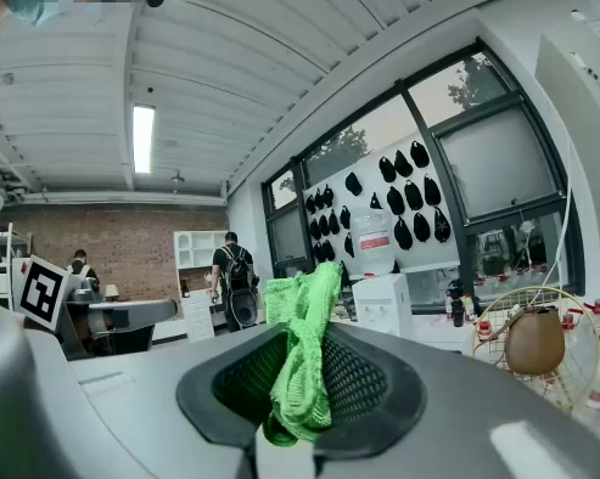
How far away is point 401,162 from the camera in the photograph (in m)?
1.475

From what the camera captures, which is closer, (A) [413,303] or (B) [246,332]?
(B) [246,332]

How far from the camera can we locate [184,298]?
254.6 centimetres

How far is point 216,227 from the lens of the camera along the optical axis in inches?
145.28

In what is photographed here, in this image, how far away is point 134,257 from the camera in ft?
8.634

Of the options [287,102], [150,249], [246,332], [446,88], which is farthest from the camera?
[150,249]

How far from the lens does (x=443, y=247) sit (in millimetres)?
1304

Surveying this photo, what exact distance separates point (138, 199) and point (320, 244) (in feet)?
10.796

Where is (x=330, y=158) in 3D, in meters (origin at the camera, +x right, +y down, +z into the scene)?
(0.390, -1.042, 2.216)

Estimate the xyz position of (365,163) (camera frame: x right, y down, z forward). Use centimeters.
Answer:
(70.7, -81.8, 181.7)

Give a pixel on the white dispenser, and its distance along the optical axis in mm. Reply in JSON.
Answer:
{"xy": [383, 299], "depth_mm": 1060}

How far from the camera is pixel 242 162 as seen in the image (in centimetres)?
304.8

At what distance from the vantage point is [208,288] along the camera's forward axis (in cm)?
326.6

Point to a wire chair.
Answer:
(537, 345)

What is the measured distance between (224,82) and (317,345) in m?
2.300

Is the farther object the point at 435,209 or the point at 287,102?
the point at 287,102

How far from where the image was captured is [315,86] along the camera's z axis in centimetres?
169.9

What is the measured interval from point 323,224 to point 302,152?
1.137 metres

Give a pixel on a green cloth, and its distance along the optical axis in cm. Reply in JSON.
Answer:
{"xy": [306, 336], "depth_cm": 8.8}

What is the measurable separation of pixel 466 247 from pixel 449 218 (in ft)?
0.893
